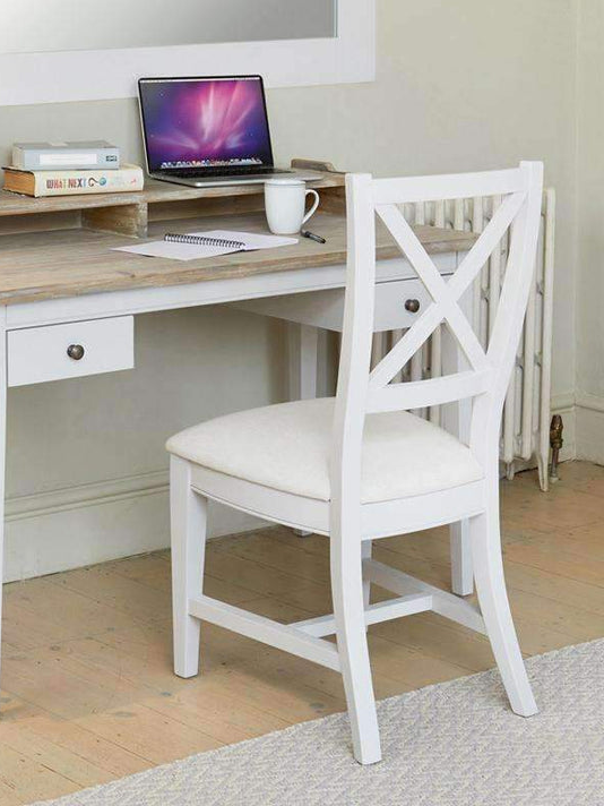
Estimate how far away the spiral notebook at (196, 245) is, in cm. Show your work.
Opposite edges: (124, 252), (296, 237)
True size across the line of sight ≈ 29.3 cm
Apparent size = sqrt((296 - 124)^2 + (252 - 237)^2) = 173 px
Focal length ≈ 2430 px
Depth = focal length * true size / apparent size = 2430 * 29.3 / 173 = 411.6 cm
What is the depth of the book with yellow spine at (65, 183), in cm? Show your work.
Opposite edges: (3, 182), (144, 180)
True size across the line of sight ≈ 24.7 cm
Apparent size = sqrt((144 - 3)^2 + (182 - 180)^2) = 141 px
Depth = focal length * true size / apparent size = 2430 * 24.7 / 141 = 425.7 cm
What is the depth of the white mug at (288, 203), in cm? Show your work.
Opposite edges: (290, 179), (290, 236)
True size across the line of sight ≈ 10.2 cm
Apparent size = 236 - 179 = 57 px
Depth = focal length * true size / apparent size = 2430 * 10.2 / 57 = 434.8 cm
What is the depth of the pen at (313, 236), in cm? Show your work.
Opposite edges: (301, 232), (326, 242)
True size across the line of sight ≈ 4.7 cm
Apparent size = sqrt((326 - 301)^2 + (242 - 232)^2) = 27 px
Depth = focal length * true size / apparent size = 2430 * 4.7 / 27 = 423.0 cm
